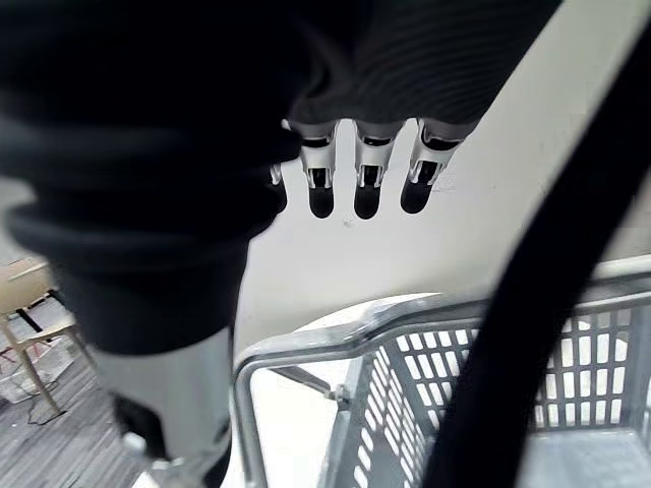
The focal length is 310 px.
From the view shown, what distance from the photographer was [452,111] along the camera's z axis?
0.077m

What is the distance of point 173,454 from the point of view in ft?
0.237

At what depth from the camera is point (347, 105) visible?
0.072 metres

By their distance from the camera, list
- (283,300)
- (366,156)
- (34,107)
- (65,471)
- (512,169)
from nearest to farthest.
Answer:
1. (34,107)
2. (366,156)
3. (512,169)
4. (283,300)
5. (65,471)

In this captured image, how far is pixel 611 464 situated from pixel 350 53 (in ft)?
1.373

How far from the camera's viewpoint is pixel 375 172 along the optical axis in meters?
0.150

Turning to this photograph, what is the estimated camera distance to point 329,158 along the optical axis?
142 mm

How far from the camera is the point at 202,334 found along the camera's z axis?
0.066m

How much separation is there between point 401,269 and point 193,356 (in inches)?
21.80

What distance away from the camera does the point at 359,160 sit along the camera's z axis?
148mm

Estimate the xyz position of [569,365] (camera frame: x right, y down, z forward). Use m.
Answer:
(0.237, 0.104, 0.290)

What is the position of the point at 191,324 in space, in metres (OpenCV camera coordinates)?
(-0.026, 0.014, 0.064)

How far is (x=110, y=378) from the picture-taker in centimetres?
6.6

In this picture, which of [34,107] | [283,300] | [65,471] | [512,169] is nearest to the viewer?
[34,107]

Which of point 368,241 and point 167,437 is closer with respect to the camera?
point 167,437

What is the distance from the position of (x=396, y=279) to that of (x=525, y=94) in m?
0.351

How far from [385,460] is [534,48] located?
0.539 metres

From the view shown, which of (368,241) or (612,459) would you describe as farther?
(368,241)

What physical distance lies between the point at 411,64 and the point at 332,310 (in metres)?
0.609

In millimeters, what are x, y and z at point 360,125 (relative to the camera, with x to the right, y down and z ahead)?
(17, -51, 119)

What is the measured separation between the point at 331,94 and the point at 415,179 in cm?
8.8

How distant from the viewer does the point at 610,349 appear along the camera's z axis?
273 millimetres

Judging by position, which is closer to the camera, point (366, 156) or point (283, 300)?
point (366, 156)
